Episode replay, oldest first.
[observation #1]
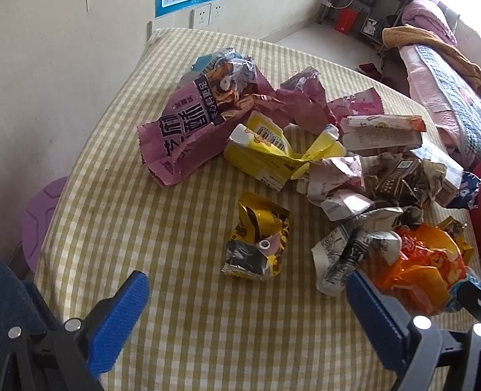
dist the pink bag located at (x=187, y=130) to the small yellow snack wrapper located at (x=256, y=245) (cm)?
roughly 10.6 centimetres
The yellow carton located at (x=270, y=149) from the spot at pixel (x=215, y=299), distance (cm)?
roughly 11.6 centimetres
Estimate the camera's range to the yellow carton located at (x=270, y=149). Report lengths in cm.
roughly 17.9 centimetres
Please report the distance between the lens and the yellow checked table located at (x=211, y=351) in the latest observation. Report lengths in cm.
roughly 14.3 centimetres
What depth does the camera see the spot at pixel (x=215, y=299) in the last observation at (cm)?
roughly 16.2 centimetres
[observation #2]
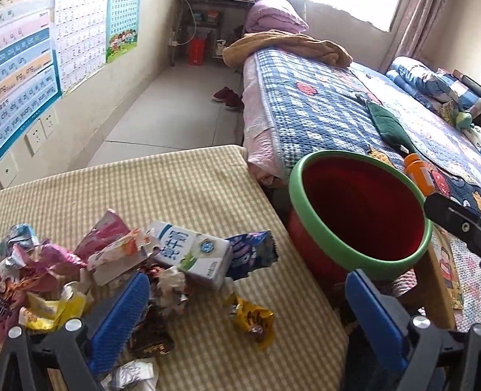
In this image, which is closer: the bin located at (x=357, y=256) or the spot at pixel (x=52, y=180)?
the bin located at (x=357, y=256)
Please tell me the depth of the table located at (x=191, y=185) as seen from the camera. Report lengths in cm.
roughly 41.5 centimetres
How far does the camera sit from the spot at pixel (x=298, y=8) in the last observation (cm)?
roughly 185.5 centimetres
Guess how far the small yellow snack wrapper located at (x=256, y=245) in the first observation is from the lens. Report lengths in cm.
roughly 15.7 centimetres
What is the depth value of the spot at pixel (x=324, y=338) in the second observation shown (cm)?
roughly 26.9 centimetres
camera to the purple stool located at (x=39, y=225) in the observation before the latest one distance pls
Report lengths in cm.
roughly 35.7 centimetres
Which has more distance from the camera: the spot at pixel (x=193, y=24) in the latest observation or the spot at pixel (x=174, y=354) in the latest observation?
the spot at pixel (x=193, y=24) in the latest observation
